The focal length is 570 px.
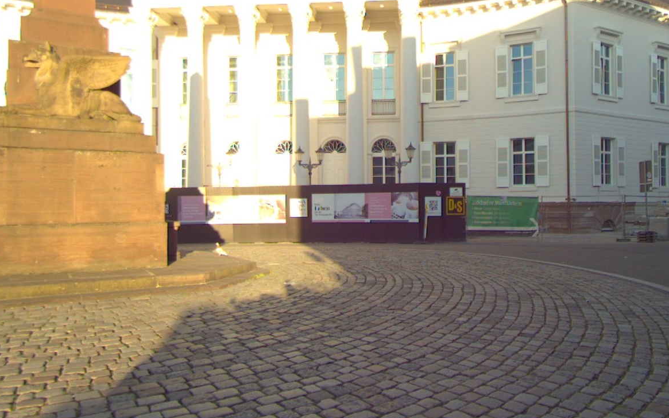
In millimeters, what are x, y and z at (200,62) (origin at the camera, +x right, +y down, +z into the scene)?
(-8257, -8719, 35055)

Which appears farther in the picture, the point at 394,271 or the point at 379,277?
the point at 394,271

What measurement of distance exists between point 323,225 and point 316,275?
16.2 m

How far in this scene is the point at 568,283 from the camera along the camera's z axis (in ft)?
30.6

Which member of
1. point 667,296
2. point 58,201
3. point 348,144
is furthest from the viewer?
point 348,144

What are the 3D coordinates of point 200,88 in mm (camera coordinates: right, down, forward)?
(-7479, -6522, 31785)

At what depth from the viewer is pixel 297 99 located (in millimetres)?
30760

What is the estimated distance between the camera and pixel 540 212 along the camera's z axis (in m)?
31.4

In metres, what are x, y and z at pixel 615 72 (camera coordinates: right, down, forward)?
(16.48, -7.71, 32.27)

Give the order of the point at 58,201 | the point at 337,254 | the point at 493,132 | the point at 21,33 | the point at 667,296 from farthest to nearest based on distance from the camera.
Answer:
the point at 493,132 → the point at 337,254 → the point at 21,33 → the point at 58,201 → the point at 667,296

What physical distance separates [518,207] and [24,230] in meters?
21.1

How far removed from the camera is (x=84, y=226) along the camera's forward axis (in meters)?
9.01

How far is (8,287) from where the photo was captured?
24.9ft

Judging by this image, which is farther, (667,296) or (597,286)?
(597,286)

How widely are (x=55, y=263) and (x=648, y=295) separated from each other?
8.92m

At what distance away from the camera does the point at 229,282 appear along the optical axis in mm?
8713

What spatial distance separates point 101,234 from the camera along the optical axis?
360 inches

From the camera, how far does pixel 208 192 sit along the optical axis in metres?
26.6

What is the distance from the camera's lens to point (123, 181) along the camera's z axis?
933cm

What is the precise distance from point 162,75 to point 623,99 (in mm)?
27988

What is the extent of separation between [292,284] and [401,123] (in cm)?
2250

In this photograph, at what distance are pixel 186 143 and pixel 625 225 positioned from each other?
77.7 ft

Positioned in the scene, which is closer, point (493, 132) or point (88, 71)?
point (88, 71)
